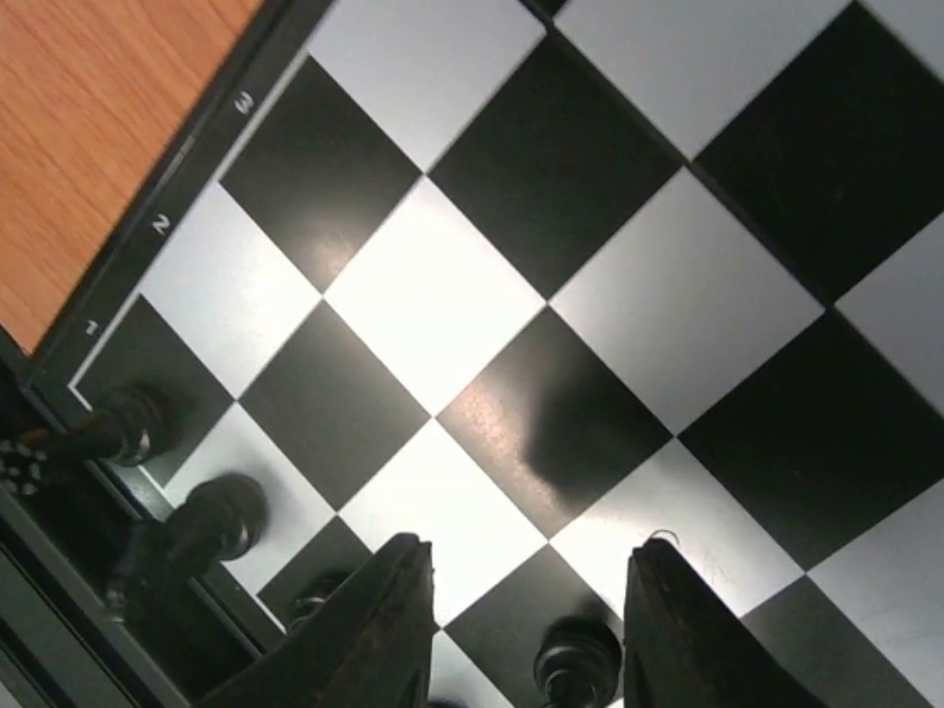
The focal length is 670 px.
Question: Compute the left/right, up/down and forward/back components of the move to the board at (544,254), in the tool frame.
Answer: Using the gripper's own axes, the move from the fingertips to the board at (544,254) is 0.1 cm to the right, 3.5 cm up and 3.8 cm forward.

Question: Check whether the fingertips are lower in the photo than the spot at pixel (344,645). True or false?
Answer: False.

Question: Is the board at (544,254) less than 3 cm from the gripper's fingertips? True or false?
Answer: false

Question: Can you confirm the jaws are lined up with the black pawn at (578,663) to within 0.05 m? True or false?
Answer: true

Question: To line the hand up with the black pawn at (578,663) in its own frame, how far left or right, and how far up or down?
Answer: Move 0.8 cm to the right and 3.5 cm down.

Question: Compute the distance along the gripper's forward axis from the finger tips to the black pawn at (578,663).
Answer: About 1.3 cm, forward only.

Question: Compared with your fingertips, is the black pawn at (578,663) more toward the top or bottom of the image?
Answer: The black pawn at (578,663) is closer to the bottom edge than the fingertips.

